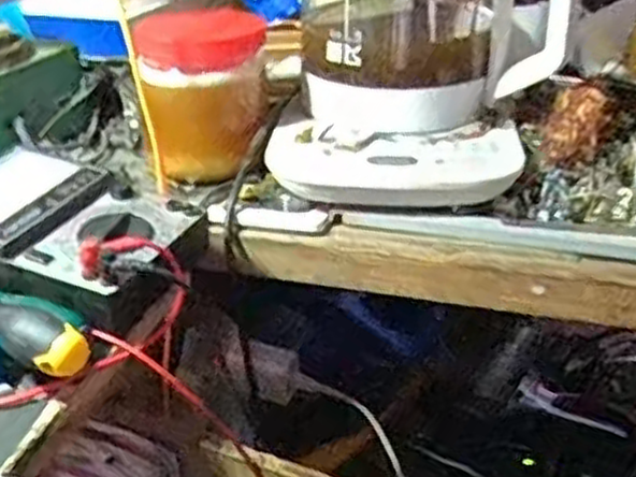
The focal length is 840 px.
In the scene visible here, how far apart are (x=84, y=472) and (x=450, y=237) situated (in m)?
0.277

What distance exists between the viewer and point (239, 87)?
0.598 metres

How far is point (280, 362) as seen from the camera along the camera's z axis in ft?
2.101

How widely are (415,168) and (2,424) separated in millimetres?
298

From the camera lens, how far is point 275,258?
561 millimetres

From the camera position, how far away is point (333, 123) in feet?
1.931

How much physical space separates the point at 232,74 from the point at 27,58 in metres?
0.201

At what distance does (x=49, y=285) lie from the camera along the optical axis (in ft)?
1.544

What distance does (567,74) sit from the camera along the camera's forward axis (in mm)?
641

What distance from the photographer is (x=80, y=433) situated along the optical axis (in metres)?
0.526

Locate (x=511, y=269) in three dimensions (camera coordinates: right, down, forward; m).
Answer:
(0.114, 0.020, 0.524)

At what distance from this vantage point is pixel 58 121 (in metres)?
0.659

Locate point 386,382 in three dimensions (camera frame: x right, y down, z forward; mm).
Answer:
(62, 138, 807)

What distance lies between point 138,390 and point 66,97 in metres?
0.271

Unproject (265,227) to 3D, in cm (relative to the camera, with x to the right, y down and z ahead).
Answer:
(-3.7, -0.7, 56.8)

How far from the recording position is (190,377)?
637mm
